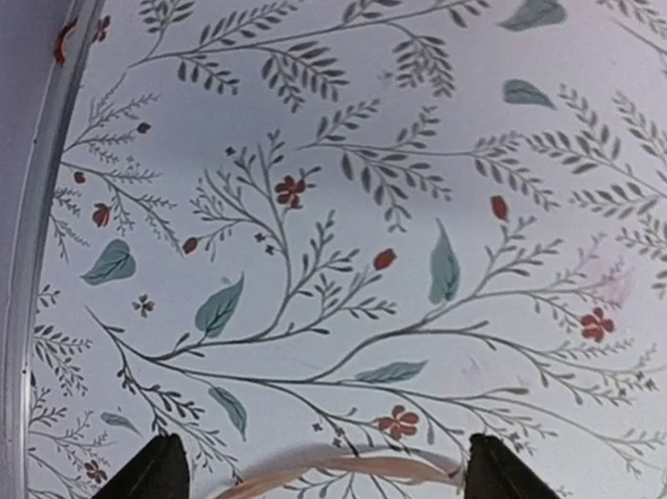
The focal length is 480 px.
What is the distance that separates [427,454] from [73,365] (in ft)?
0.587

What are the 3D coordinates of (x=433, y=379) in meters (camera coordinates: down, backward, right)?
(0.053, -0.189, 0.040)

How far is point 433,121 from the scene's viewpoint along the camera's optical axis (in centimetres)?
18.8

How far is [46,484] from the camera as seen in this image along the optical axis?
22.9 cm

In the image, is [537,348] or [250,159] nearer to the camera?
[537,348]

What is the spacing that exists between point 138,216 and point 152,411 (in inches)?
3.69

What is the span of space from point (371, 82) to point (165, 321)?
0.457 feet

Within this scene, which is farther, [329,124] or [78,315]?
[78,315]

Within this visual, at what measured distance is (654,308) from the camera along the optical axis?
0.561ft

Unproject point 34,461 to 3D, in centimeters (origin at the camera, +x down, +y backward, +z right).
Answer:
(12.8, -23.0, -17.4)

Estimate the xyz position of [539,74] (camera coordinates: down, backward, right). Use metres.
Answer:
(-0.071, -0.179, 0.086)

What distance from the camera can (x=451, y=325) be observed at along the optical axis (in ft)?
0.615

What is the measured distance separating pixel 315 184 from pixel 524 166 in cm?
8.5

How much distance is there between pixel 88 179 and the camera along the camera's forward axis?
0.719 feet

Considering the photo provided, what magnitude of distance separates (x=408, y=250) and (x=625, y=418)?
0.121 metres

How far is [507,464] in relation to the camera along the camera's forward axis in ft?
0.261

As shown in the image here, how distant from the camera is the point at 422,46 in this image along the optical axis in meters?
0.188

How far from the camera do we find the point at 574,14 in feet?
0.575

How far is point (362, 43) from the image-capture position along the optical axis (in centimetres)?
19.3

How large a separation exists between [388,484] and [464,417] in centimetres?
4.4

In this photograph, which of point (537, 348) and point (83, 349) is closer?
point (537, 348)
